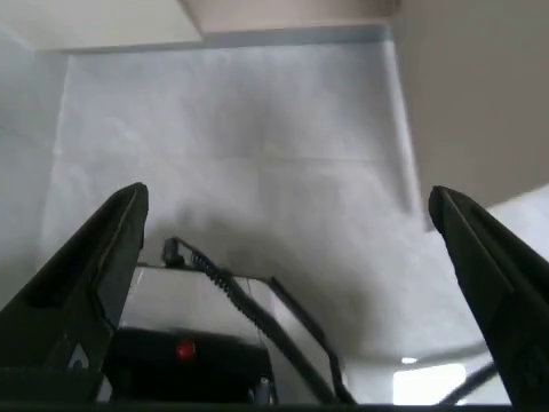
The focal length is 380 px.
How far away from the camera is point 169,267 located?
588 mm

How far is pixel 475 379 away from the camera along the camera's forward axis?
2.276 feet

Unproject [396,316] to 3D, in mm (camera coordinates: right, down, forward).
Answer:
(238, 216, 735)

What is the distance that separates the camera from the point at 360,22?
0.690 metres

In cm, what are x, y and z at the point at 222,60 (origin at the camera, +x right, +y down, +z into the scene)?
(-12.5, -35.0, 88.7)

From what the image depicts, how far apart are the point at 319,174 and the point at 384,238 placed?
188mm

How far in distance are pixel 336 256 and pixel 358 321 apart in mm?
133

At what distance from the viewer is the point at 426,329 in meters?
0.721

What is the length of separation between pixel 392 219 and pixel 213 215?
1.264 ft

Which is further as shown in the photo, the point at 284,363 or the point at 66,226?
the point at 66,226

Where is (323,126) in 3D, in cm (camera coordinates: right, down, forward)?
(10.5, -17.4, 81.6)

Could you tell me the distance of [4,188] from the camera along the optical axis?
32.34 inches

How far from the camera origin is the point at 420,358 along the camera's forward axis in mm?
719

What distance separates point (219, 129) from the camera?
0.865 meters

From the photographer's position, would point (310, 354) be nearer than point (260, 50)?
Yes

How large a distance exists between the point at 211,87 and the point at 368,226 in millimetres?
486

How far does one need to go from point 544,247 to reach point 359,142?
400mm

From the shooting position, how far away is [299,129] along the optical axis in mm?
826

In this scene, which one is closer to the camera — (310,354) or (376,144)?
(310,354)

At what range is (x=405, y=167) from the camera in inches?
30.26

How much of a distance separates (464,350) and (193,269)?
527mm
